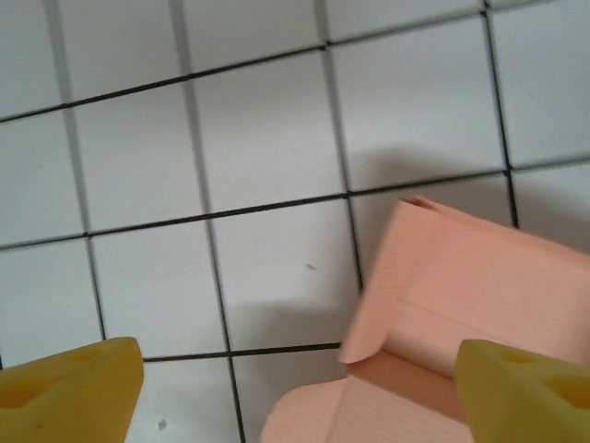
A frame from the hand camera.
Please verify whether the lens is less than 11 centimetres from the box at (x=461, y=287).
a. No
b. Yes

a. No

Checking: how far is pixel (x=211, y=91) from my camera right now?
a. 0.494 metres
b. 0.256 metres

b. 0.256 metres

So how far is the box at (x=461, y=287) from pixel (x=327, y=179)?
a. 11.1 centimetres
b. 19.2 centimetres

a. 11.1 centimetres

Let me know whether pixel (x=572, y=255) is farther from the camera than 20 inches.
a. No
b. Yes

a. No

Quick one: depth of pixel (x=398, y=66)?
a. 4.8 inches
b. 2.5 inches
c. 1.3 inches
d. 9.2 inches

d. 9.2 inches

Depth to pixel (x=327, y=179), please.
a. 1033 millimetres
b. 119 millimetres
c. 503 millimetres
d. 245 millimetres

d. 245 millimetres

